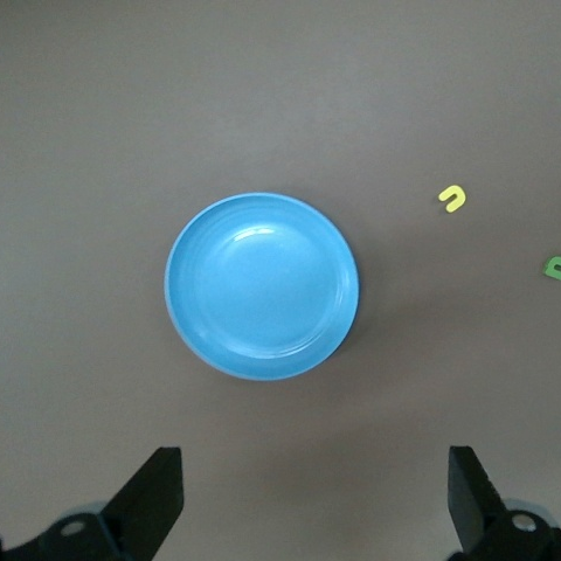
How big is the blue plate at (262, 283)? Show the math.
True size ≈ 19.7 cm
Edge pixels: (165, 286), (358, 286)
Size in the image = 358 - 165 = 193 px
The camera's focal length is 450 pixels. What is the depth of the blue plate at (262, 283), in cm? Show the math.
Depth = focal length × true size / size in the image = 450 × 19.7 / 193 = 45.9 cm
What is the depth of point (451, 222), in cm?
48.4
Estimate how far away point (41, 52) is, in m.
0.43
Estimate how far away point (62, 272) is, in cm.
47.6
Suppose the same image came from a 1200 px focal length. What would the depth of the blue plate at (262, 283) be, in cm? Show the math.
Depth = focal length × true size / size in the image = 1200 × 19.7 / 193 = 122.5 cm
